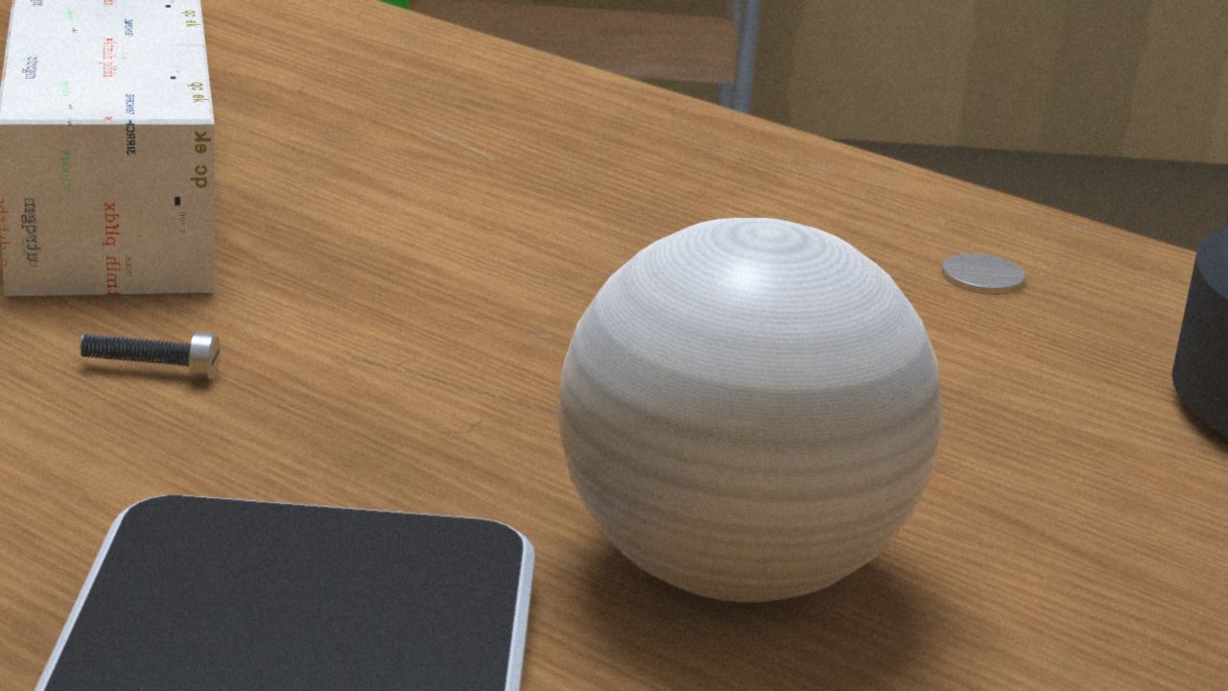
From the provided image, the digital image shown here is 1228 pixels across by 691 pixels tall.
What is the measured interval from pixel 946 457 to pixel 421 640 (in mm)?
131

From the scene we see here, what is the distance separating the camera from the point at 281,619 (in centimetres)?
34.9

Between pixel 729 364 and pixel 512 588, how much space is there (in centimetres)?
5.5

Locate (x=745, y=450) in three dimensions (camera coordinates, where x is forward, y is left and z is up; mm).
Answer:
(341, -21, -16)

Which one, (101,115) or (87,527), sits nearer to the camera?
(87,527)

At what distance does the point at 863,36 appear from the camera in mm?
2709

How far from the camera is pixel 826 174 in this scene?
568mm

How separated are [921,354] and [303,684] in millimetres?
112

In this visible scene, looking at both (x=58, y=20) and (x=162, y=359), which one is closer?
(x=162, y=359)

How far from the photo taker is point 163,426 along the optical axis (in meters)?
0.421

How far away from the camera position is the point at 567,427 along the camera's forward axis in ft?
1.193

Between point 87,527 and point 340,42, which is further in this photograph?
point 340,42

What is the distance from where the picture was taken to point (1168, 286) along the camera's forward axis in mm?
518

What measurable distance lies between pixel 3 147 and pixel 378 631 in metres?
0.160

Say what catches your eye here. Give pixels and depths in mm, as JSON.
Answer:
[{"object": "ball", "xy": [750, 409], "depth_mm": 341}]

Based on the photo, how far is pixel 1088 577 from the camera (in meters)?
0.395

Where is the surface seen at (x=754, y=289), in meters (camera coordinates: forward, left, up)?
(0.347, -0.022, 0.009)

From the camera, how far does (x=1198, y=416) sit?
0.448 meters
